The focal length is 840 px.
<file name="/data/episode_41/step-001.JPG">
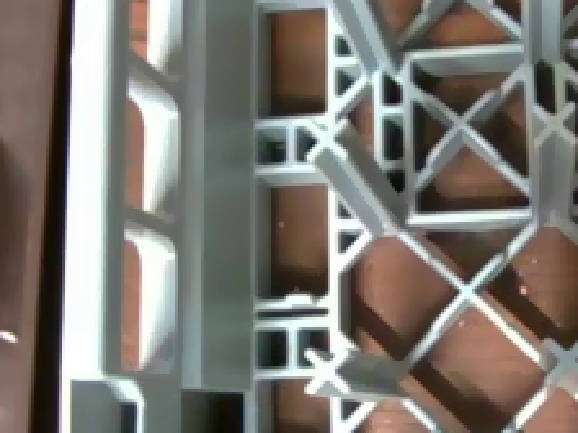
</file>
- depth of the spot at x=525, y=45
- around 0.260 m
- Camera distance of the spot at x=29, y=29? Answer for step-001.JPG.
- around 0.343 m
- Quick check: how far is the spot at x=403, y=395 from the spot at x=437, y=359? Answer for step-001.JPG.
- around 0.021 m
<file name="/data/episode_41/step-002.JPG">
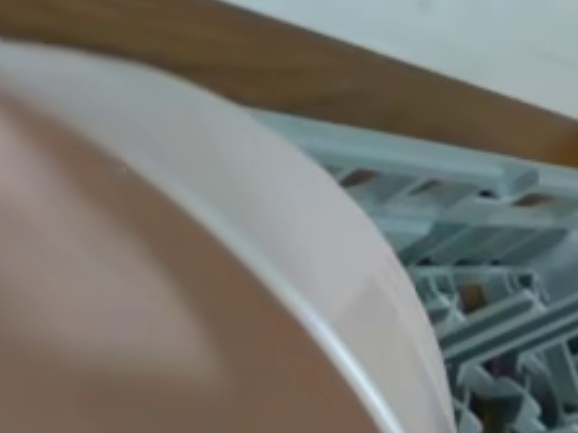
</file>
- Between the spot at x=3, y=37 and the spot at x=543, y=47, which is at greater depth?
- the spot at x=543, y=47
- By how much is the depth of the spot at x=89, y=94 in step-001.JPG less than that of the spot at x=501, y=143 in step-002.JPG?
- 0.338 m
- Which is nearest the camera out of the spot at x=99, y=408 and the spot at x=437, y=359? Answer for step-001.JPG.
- the spot at x=99, y=408
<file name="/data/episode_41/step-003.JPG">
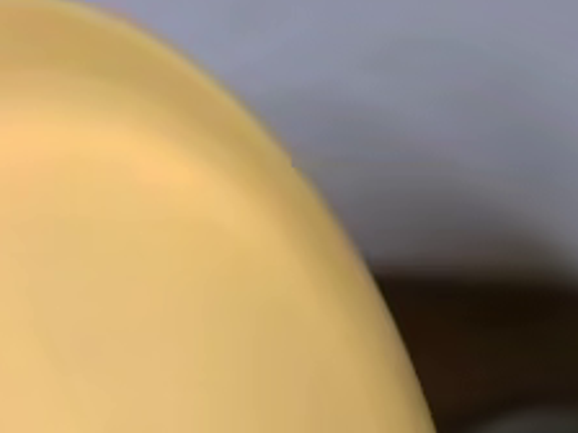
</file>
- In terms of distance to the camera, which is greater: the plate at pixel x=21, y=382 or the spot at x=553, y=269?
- the spot at x=553, y=269
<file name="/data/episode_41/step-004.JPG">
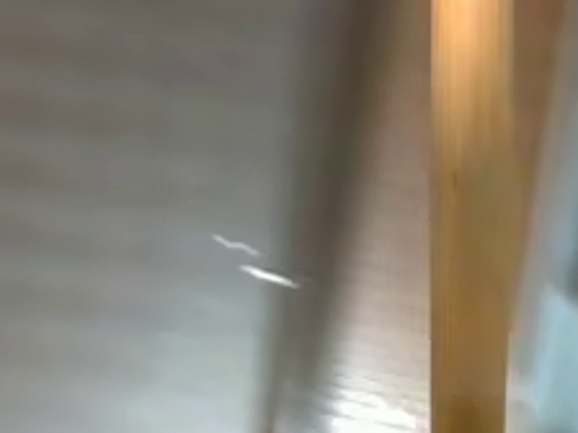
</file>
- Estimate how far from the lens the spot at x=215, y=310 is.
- around 0.249 m
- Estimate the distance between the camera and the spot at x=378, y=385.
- around 0.242 m
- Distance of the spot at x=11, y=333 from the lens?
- around 0.263 m
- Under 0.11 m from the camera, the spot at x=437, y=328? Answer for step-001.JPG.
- no
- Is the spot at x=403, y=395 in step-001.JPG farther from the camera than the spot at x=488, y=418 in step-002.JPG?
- no
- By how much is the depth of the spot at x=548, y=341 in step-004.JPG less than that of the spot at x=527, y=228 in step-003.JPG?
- 0.191 m
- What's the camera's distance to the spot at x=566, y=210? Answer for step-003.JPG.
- around 0.402 m
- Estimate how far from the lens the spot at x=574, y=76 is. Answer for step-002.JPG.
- around 0.582 m
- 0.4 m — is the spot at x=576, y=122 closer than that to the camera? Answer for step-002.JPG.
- no
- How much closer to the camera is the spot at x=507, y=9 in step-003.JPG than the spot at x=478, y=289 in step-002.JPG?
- 0.099 m
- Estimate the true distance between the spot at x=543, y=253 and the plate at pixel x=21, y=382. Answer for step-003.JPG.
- around 0.333 m
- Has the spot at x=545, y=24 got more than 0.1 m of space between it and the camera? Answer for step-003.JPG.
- yes
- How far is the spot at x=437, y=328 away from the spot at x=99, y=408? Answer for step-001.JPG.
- around 0.104 m
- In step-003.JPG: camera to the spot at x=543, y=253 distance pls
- around 0.426 m
